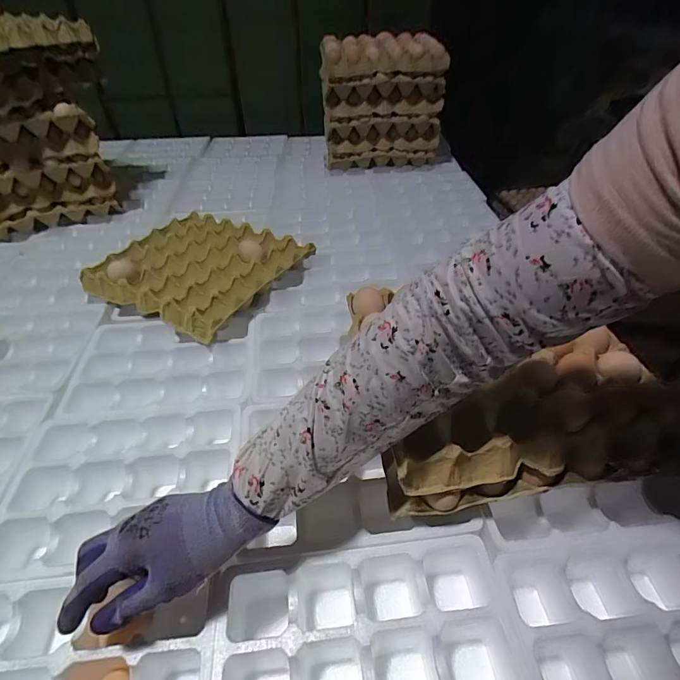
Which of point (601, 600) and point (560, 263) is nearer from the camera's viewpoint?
point (560, 263)

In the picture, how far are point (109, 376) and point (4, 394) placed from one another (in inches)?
5.13

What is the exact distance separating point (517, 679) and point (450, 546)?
4.07 inches

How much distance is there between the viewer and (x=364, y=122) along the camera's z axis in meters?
1.168

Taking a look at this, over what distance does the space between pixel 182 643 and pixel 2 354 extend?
20.13 inches

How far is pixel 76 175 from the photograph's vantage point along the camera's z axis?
2.938 feet

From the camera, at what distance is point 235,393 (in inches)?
21.46

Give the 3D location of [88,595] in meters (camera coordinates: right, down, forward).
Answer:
(-0.186, 0.188, 0.307)

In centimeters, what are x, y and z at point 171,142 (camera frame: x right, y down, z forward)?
(-60.6, -71.1, 150.2)

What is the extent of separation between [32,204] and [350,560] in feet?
3.099

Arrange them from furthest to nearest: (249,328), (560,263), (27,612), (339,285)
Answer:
(339,285), (249,328), (27,612), (560,263)

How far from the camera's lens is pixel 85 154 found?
2.885ft

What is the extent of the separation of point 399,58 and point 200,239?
741mm

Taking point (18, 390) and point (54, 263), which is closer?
point (18, 390)

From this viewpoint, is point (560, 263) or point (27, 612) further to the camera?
point (27, 612)

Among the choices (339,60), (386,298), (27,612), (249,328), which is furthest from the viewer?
(339,60)

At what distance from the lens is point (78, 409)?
52.8 cm

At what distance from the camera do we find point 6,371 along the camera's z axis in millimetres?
585

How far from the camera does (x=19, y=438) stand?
1.629 feet

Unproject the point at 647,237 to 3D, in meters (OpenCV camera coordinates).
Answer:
(0.160, -0.053, 0.218)

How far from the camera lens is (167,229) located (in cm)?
82.6

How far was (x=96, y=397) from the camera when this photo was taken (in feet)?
1.798

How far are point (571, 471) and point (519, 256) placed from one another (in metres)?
0.245
